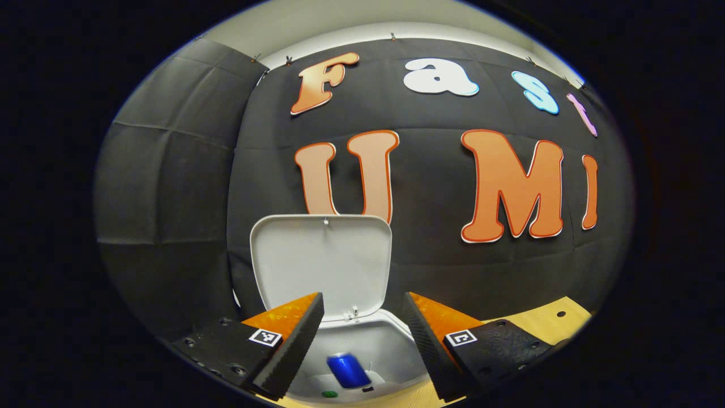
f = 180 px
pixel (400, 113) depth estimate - 0.41 meters
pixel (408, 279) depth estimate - 0.46 meters
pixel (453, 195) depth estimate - 0.39 meters
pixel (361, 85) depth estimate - 0.44 meters
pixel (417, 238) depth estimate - 0.43 meters
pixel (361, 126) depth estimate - 0.45 meters
